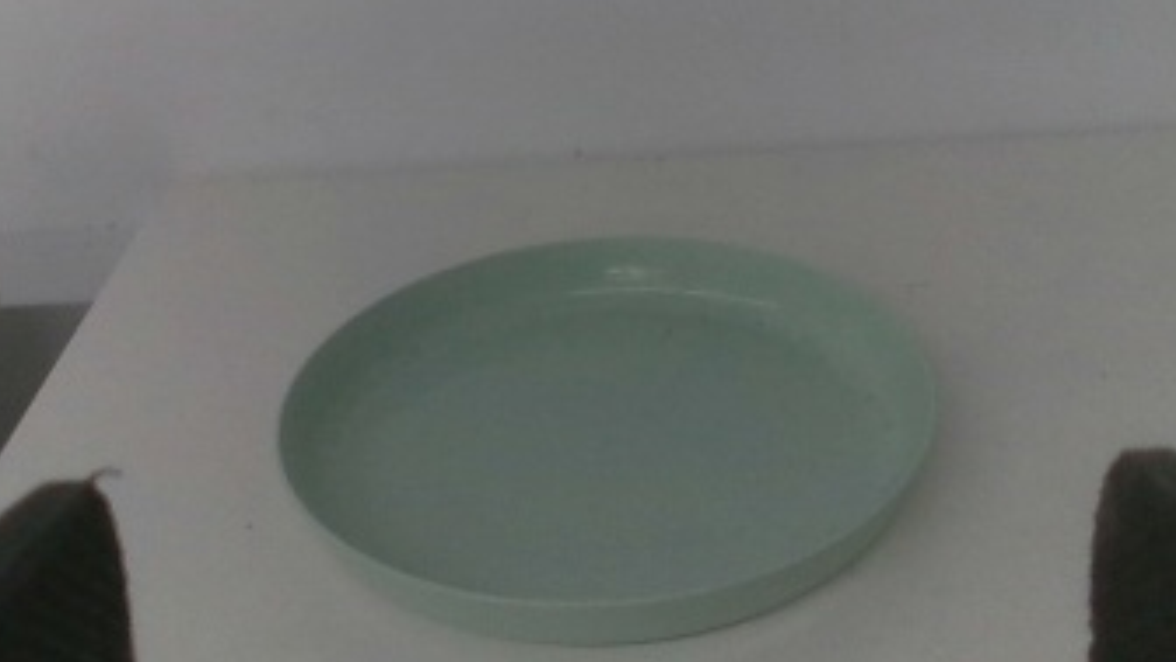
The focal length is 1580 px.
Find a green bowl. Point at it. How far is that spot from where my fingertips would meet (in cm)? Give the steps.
Where the fingertips would meet: pixel (626, 564), depth ≈ 11.9 cm
Green bowl: pixel (610, 425), depth ≈ 46.2 cm
Ahead = object depth - fingertip depth = 46.2 - 11.9 = 34.3 cm
Right of the fingertips ≈ 0.6 cm
Down from the fingertips ≈ 4.2 cm
Distance = √(ahead² + right² + down²) = √(34.3² + 0.6² + 4.2²) = 34.6 cm
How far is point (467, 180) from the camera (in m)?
0.633
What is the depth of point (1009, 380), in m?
0.471
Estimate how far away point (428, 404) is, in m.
0.479
